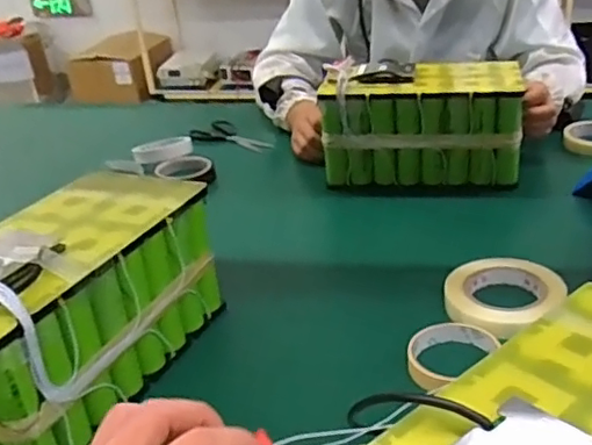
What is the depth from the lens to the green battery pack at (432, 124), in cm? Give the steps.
Opposite edges: (322, 124), (522, 124)
True size across the line of sight ≈ 28.7 cm
Size in the image = 522 − 322 = 200 px
Focal length ≈ 680 px
Distance = focal length × true size / size in the image = 680 × 28.7 / 200 = 97.6 cm
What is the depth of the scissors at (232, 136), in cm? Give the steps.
Opposite edges: (189, 131), (273, 146)
True size across the line of sight ≈ 14.7 cm
Size in the image = √((273 − 189)² + (146 − 131)²) = 85 px
Distance = focal length × true size / size in the image = 680 × 14.7 / 85 = 117.6 cm
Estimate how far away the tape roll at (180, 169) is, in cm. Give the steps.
Opposite edges: (154, 168), (215, 177)
True size across the line of sight ≈ 9.6 cm
Size in the image = √((215 − 154)² + (177 − 168)²) = 62 px
Distance = focal length × true size / size in the image = 680 × 9.6 / 62 = 105.3 cm
